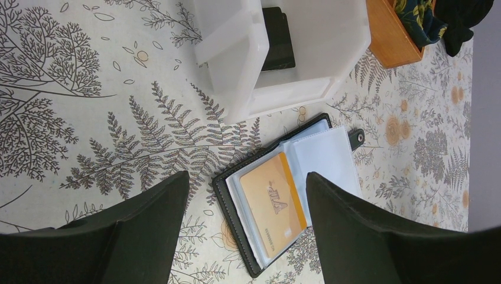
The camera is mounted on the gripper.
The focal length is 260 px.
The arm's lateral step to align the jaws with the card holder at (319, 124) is 7 centimetres right.
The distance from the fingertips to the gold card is 8 centimetres.
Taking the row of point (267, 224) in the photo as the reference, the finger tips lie above it.
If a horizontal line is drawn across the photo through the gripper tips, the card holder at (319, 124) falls above it.
